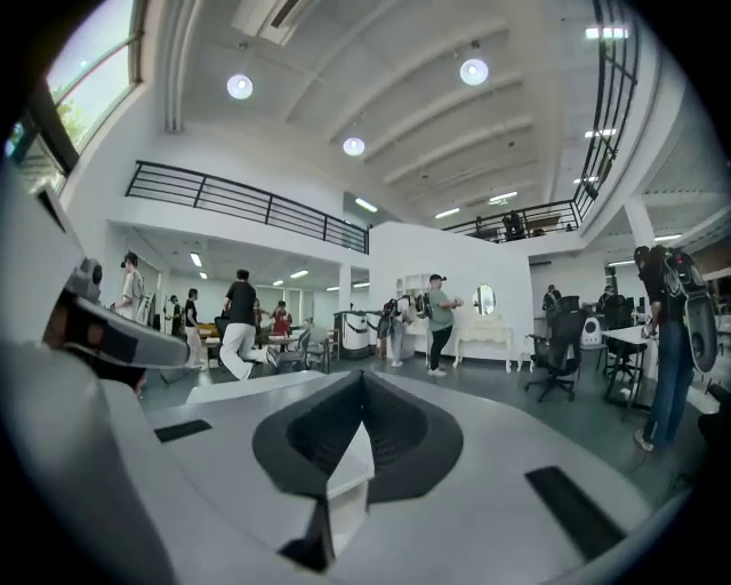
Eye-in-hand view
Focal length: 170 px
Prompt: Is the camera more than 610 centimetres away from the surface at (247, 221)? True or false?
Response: False.

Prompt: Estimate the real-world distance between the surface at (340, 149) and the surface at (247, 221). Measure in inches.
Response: 155.4

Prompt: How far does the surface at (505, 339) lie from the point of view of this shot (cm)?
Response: 239.5

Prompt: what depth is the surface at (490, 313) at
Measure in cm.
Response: 275.7

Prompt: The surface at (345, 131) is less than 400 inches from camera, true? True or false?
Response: True.

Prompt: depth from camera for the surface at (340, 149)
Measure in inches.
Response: 182.1

